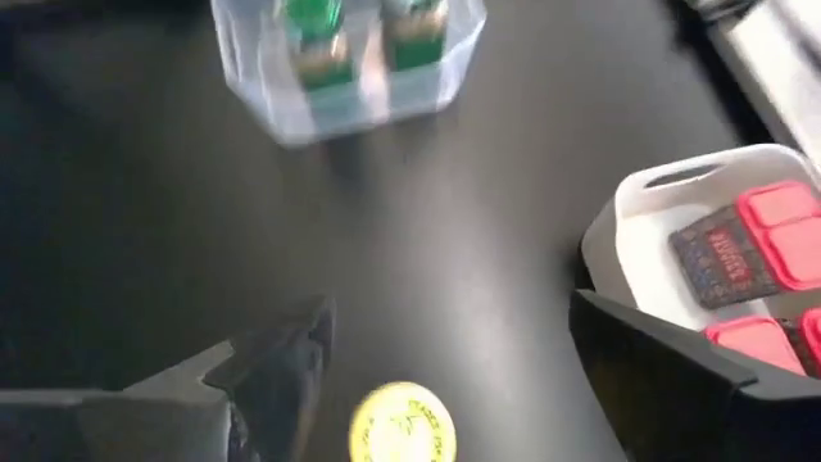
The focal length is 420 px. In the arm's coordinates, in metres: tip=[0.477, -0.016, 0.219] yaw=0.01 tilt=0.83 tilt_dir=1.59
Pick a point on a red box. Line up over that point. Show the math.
Red box: pixel (753, 335)
Going straight down, the gripper lands at: (431, 392)
Offset right in the picture: about 0.183 m
Offset up in the picture: about 0.022 m
Picture right, in the arm's axes = (cos(yaw), sin(yaw)) = (cos(0.01), sin(0.01)) = (1.000, 0.010)
Picture up, in the arm's axes = (-sin(yaw), cos(yaw)) = (-0.010, 1.000)
Move = offset right * picture right + offset up * picture up = 0.183 * (1.000, 0.010) + 0.022 * (-0.010, 1.000) = (0.183, 0.024) m
Goal = tip + move = (0.477, -0.016) + (0.183, 0.024) = (0.660, 0.008) m
Length of the move = sqrt(0.183^2 + 0.024^2) = 0.185 m
Lined up before moving (within 0.02 m)? 0.185 >= 0.02, so no
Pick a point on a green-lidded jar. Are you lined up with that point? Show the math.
Green-lidded jar: pixel (420, 30)
Going straight down, the gripper lands at: (431, 392)
Offset right in the picture: about -0.008 m
Offset up in the picture: about 0.241 m
Picture right, in the arm's axes = (cos(yaw), sin(yaw)) = (cos(0.01), sin(0.01)) = (1.000, 0.010)
Picture up, in the arm's axes = (-sin(yaw), cos(yaw)) = (-0.010, 1.000)
Move = offset right * picture right + offset up * picture up = -0.008 * (1.000, 0.010) + 0.241 * (-0.010, 1.000) = (-0.010, 0.241) m
Goal = tip + move = (0.477, -0.016) + (-0.010, 0.241) = (0.467, 0.225) m
Length of the move = sqrt((-0.010)^2 + 0.241^2) = 0.241 m
Lined up (within 0.02 m)? 0.241 >= 0.02, so no
